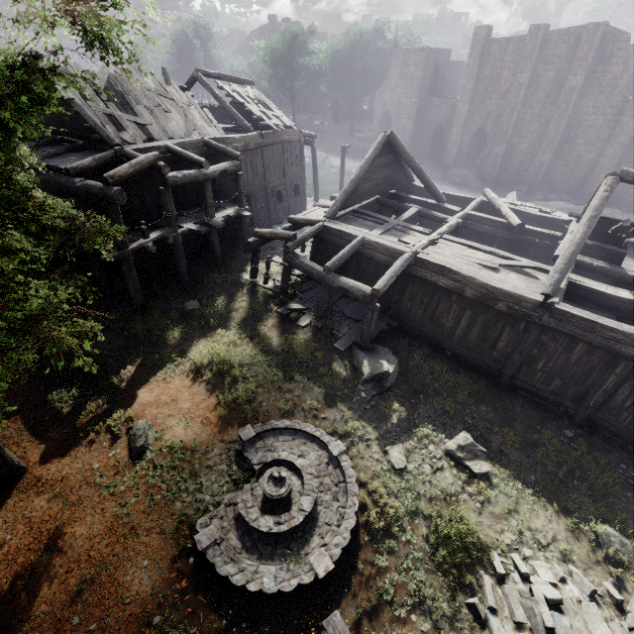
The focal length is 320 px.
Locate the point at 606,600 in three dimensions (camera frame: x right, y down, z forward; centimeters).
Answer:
(662, 648, 724)

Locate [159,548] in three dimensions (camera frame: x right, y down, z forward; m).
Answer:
(-3.72, 5.48, 7.52)

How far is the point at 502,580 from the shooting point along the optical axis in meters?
7.36

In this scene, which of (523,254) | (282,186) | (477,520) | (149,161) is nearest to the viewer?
(477,520)

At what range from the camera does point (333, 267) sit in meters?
12.3

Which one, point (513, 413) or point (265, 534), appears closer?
point (265, 534)

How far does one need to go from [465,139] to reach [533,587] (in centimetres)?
3993

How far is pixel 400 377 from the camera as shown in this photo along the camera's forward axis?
11.9 m

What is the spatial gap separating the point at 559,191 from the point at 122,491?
133 feet

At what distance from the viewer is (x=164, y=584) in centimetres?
701

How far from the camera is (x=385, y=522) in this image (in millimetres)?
8062

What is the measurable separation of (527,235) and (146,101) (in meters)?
20.1

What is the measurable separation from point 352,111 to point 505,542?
50.3 metres

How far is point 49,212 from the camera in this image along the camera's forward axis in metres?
7.91

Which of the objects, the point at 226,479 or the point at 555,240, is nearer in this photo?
the point at 226,479

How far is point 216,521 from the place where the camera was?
25.5 feet

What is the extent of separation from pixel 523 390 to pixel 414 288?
5409mm

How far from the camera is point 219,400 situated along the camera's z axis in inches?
414

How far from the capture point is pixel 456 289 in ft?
38.0

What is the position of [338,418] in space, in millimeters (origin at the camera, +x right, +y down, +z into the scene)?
(708, 3373, 10531)

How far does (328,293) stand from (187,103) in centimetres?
1473

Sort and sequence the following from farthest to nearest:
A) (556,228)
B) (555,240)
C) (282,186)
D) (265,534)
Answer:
(282,186) → (556,228) → (555,240) → (265,534)

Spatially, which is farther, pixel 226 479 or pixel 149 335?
pixel 149 335
